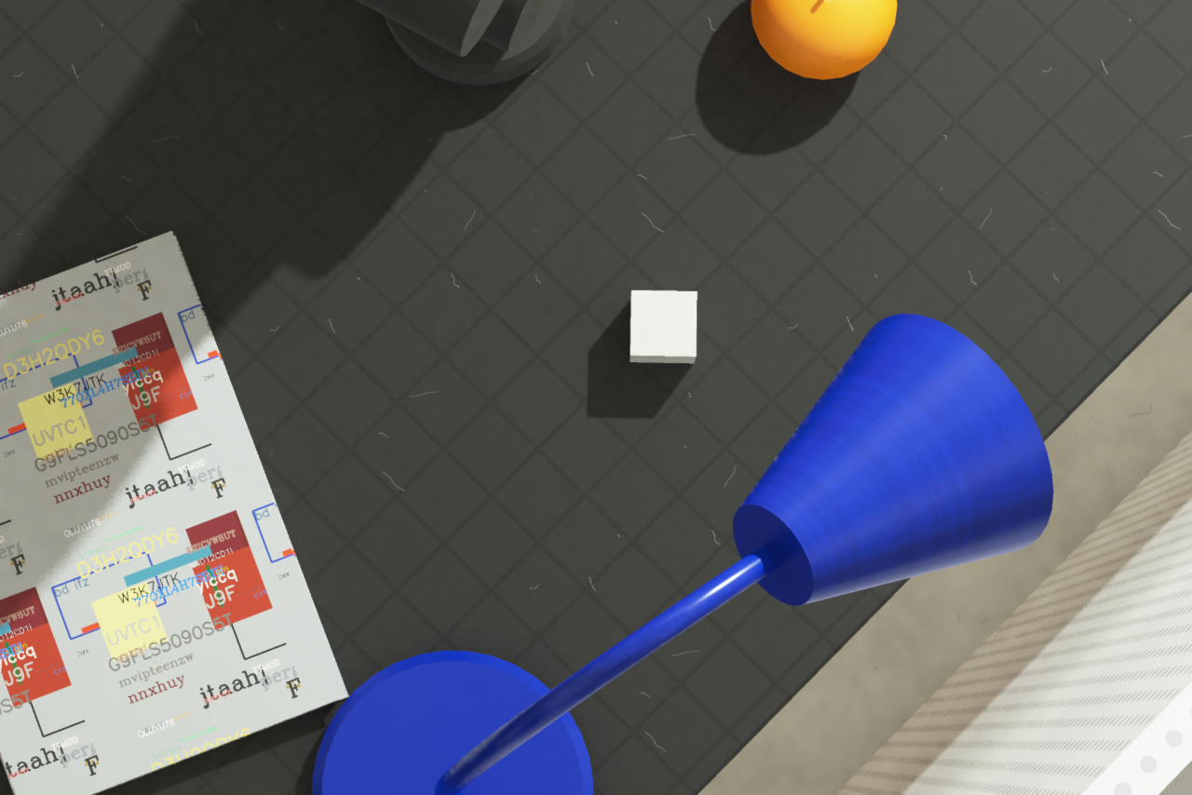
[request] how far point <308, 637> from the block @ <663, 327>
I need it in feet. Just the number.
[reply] 0.7
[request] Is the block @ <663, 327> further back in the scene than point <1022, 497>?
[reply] yes
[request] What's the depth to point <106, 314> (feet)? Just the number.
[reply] 5.4
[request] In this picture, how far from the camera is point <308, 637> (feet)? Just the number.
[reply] 5.4
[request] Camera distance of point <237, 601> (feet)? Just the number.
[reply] 5.4
